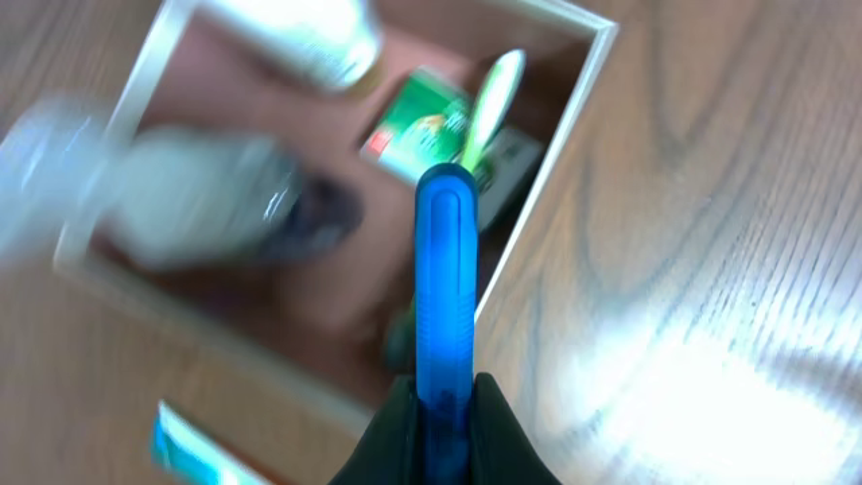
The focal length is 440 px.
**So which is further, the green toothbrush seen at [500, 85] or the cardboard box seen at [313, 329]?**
cardboard box

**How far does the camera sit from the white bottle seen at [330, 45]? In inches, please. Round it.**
9

